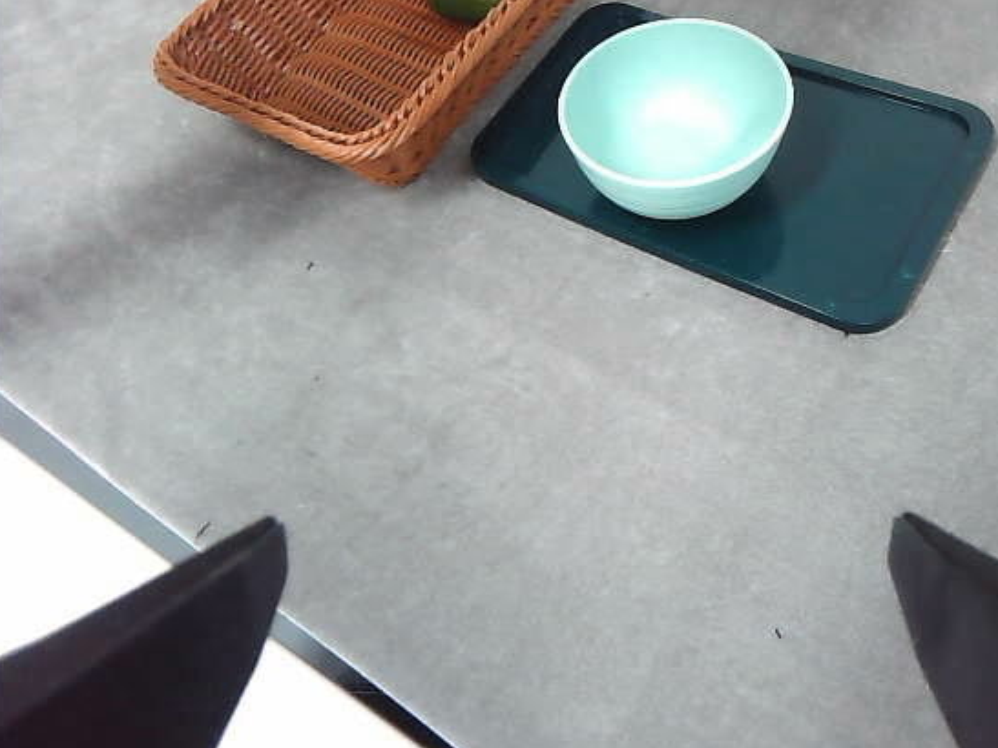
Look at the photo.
The width of the bowl at (677, 114) is 12cm.
The straight-line distance between the basket at (338, 46) and the dark tray at (865, 203) is 36cm.
